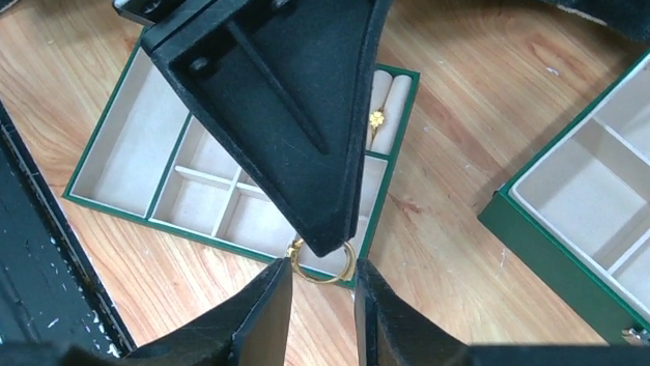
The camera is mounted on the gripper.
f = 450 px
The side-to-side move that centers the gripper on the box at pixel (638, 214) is 7.8 inches right.
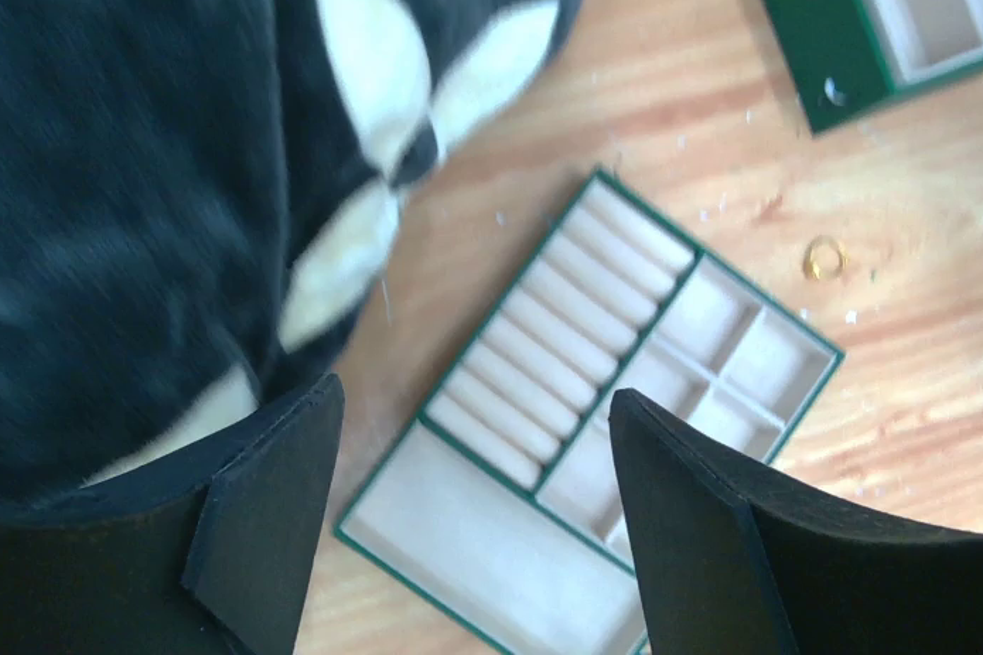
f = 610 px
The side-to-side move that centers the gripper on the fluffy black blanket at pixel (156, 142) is 2.9 inches left.
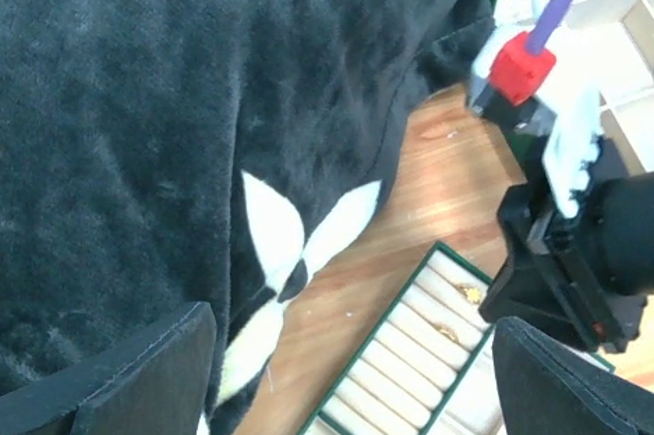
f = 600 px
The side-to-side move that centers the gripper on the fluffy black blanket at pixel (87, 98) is 4.4 inches left.
